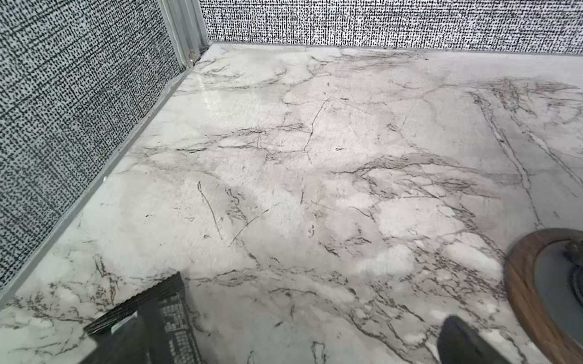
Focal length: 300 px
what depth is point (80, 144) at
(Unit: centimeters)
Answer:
32.2 cm
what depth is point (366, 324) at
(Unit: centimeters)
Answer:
18.2 cm
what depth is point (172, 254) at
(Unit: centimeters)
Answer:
21.9 cm
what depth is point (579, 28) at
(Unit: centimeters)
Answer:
36.2 cm
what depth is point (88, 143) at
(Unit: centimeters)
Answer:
33.1 cm
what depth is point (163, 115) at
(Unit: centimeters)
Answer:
32.3 cm
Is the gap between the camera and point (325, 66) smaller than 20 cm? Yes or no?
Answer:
No
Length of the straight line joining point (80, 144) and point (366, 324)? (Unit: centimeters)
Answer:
32.8 cm
